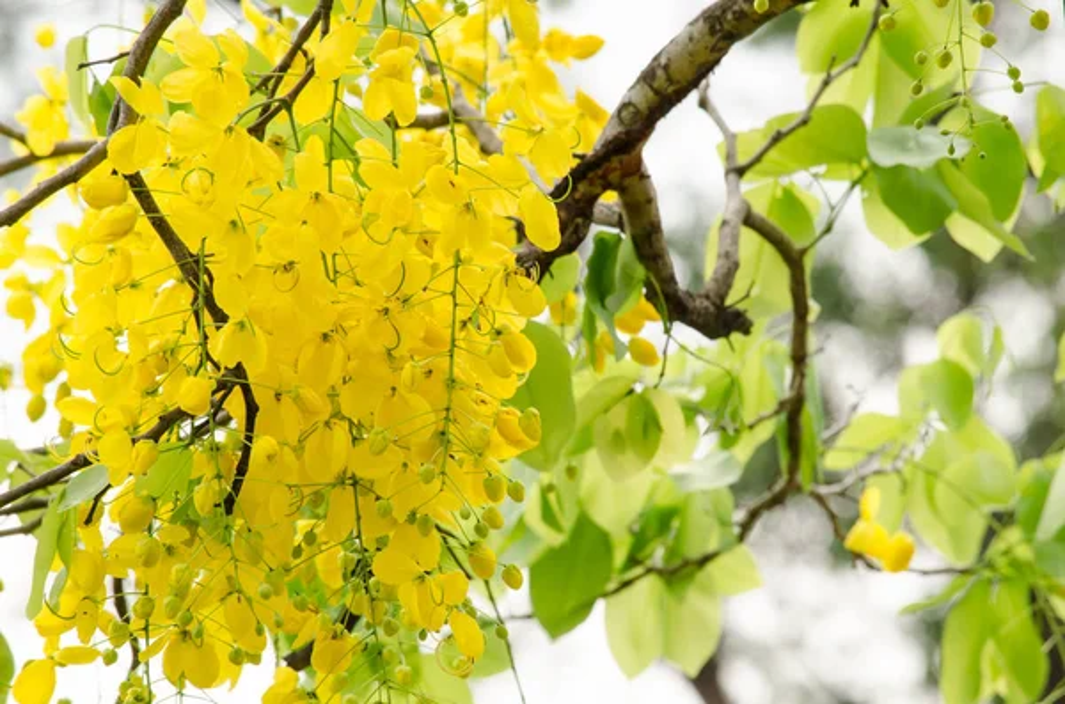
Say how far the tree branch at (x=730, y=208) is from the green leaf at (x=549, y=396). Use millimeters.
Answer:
284 millimetres.
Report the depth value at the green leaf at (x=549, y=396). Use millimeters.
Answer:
1355 millimetres.
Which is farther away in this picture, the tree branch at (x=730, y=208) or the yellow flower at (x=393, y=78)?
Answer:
The tree branch.
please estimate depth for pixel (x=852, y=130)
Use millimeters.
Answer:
1532 millimetres.
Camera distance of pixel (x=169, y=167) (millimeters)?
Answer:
1146 millimetres.
